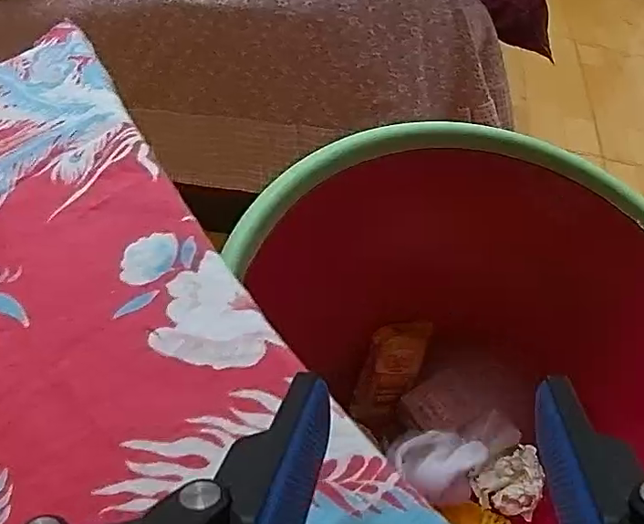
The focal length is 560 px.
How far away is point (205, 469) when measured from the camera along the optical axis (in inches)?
6.40

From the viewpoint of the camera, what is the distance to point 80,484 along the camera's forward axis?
0.159 m

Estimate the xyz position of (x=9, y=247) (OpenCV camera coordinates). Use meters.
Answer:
(-0.137, -0.005, 0.217)

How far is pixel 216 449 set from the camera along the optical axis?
0.166 meters

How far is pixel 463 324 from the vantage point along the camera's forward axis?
1.321ft

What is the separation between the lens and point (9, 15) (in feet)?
2.033

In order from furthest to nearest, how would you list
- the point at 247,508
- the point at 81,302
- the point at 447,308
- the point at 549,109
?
the point at 549,109 > the point at 447,308 > the point at 81,302 > the point at 247,508

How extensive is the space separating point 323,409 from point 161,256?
119mm

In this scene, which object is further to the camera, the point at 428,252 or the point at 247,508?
the point at 428,252

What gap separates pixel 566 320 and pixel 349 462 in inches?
9.06

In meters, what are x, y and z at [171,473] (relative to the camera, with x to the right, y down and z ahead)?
(-0.049, 0.064, 0.162)

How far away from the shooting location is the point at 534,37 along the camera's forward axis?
63.6 cm

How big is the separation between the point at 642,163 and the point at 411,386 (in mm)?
927

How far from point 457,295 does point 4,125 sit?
309 millimetres

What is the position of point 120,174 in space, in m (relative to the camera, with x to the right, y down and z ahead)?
(-0.092, -0.038, 0.240)

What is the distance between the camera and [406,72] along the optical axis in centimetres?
60.7

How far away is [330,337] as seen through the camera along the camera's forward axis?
36.9cm

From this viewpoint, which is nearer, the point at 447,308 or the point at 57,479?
the point at 57,479

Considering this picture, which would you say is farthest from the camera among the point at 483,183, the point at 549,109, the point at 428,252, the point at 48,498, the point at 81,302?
the point at 549,109

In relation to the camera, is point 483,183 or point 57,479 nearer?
point 57,479

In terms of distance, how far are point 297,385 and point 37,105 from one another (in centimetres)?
24.7

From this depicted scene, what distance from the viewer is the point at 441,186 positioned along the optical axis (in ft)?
0.982

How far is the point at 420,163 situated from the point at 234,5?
1.319ft
